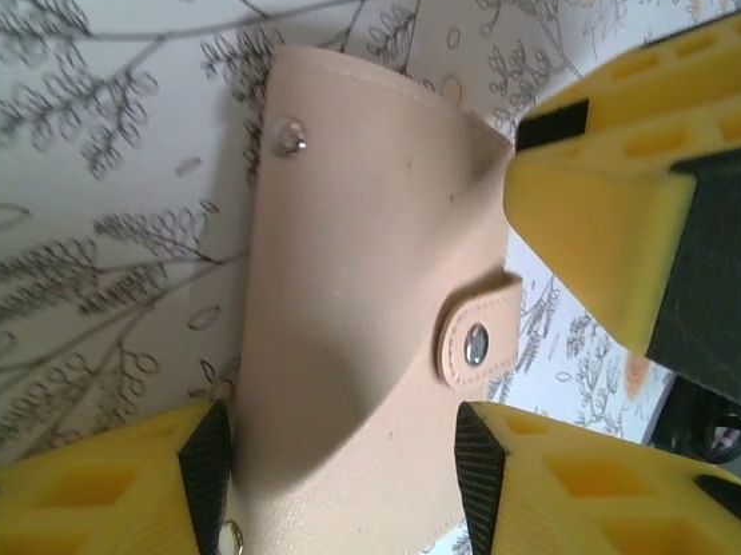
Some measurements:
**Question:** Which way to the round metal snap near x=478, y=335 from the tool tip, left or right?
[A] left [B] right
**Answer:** B

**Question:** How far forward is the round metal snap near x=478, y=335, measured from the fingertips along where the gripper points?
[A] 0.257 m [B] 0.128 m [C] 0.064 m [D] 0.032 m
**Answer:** D

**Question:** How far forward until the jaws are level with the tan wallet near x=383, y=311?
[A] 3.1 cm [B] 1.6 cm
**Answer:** B

